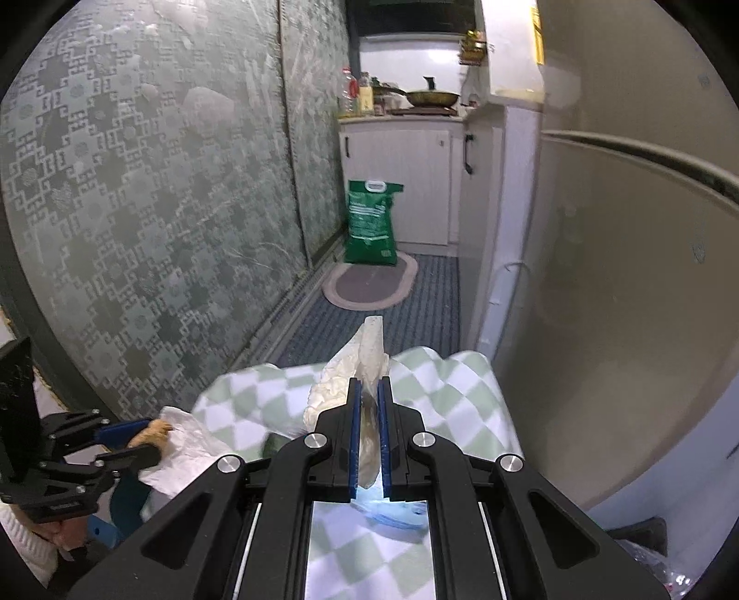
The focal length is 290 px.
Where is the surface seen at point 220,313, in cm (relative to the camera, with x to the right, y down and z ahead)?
(-38.9, 0.6, 66.9)

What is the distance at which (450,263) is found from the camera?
1.400 m

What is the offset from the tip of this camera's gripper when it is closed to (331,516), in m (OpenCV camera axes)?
(-0.028, 0.111, 0.034)

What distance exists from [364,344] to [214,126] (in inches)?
27.79

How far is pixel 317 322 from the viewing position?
42.21 inches

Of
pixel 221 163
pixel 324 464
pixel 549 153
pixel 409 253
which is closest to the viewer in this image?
pixel 324 464

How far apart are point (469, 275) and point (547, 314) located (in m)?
0.441

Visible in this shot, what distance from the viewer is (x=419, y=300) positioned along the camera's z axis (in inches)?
45.61

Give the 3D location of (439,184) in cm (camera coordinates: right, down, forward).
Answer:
(34.0, -60.9, 124.2)

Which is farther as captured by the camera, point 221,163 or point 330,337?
point 330,337

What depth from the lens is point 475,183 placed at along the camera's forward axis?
666 millimetres

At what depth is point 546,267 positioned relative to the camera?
34.3 centimetres

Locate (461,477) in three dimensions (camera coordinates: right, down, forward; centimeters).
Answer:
(2.4, 4.3, 6.2)

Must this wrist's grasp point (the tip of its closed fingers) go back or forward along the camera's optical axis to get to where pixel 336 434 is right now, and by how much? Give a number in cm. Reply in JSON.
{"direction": "back", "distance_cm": 4.3}

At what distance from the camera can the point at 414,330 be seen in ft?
3.306

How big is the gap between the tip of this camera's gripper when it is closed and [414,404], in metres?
0.110

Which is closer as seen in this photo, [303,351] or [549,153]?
[549,153]

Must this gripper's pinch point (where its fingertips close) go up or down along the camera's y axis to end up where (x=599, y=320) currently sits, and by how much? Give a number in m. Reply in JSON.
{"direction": "up", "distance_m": 0.028}

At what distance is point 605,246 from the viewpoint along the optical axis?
178mm

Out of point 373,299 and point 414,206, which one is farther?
point 414,206

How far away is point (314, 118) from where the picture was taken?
3.401ft

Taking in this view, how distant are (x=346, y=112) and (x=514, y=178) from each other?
1.139 meters

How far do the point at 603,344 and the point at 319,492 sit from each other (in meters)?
0.244

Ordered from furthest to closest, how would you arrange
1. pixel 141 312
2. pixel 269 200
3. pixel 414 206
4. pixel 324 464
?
pixel 414 206 > pixel 269 200 > pixel 141 312 > pixel 324 464

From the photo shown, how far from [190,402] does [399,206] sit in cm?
124.7

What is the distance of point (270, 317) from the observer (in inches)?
35.86
